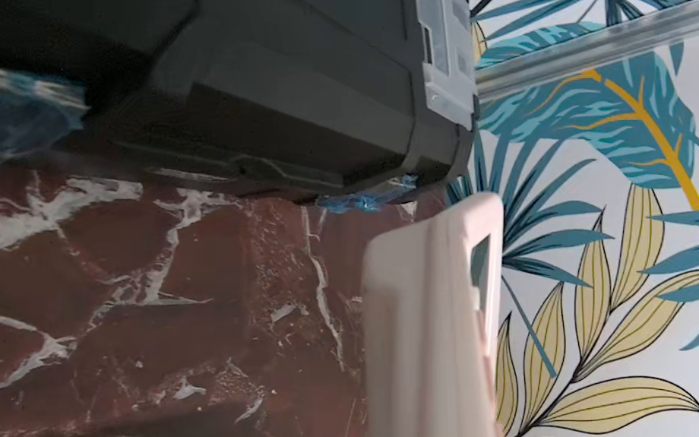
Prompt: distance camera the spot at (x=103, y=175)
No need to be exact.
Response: ~14 inches

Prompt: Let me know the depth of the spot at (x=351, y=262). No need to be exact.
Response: ~23 inches

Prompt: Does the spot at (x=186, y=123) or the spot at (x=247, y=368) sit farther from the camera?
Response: the spot at (x=247, y=368)

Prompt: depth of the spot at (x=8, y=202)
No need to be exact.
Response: ~13 inches

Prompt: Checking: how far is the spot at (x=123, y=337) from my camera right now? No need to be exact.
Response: ~14 inches

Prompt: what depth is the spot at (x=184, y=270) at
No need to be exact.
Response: ~16 inches

